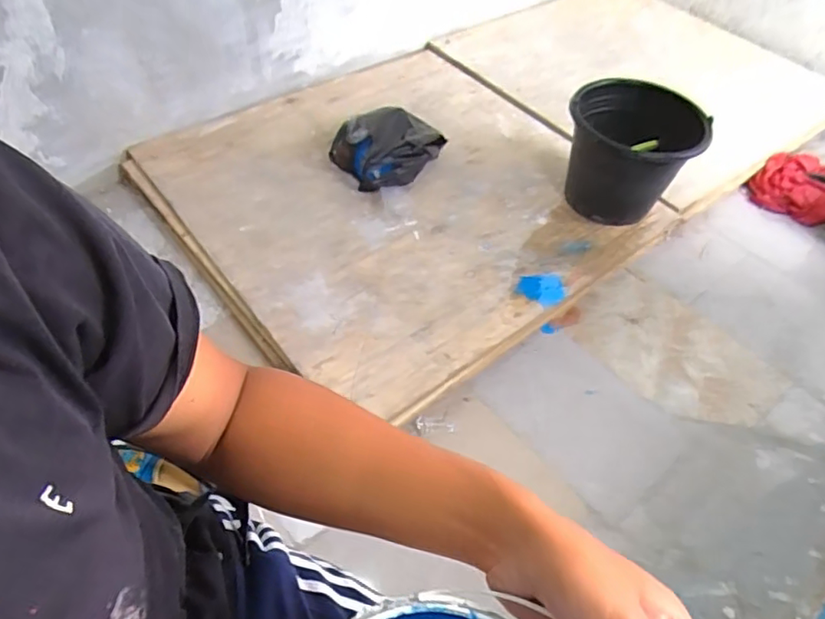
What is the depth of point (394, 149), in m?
1.496
